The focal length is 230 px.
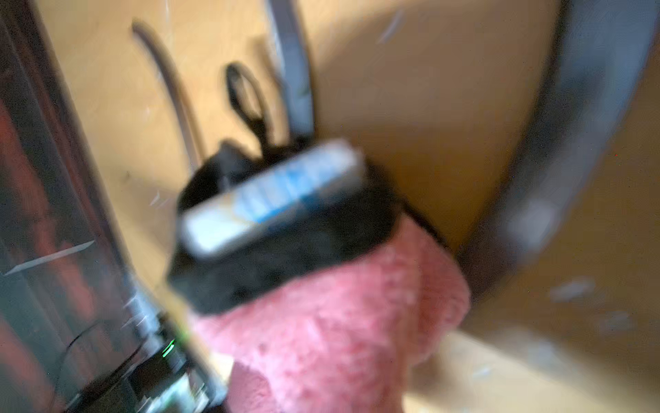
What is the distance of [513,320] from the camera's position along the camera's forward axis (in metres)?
0.077

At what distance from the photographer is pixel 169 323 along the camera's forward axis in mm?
407

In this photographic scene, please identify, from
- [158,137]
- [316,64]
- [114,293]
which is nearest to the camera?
[316,64]

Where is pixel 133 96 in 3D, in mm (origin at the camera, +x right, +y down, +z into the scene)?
(-184, -93, 213)

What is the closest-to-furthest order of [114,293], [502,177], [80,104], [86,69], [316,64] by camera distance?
1. [502,177]
2. [316,64]
3. [86,69]
4. [80,104]
5. [114,293]

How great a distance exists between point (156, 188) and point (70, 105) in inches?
11.77

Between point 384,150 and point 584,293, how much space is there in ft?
0.227

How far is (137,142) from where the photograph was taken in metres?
0.240

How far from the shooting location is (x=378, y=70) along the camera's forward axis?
0.257 feet

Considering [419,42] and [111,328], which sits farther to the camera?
[111,328]

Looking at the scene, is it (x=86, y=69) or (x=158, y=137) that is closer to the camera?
(x=158, y=137)

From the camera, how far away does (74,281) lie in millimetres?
532

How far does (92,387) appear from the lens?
0.335 metres

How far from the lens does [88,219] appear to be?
0.528m

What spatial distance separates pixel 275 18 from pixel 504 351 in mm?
147

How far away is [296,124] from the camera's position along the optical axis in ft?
0.339

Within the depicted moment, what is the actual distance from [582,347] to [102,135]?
0.476m

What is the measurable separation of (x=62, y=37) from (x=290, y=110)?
40.9cm

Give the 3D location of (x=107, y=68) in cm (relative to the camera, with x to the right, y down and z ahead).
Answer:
(-22.6, -12.7, 23.1)

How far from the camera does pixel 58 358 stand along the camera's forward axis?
1.770 ft

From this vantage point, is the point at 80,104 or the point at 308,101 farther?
the point at 80,104

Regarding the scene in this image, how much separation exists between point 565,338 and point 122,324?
892 millimetres

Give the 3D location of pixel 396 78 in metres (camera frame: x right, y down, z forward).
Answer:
(0.021, -0.039, 0.076)
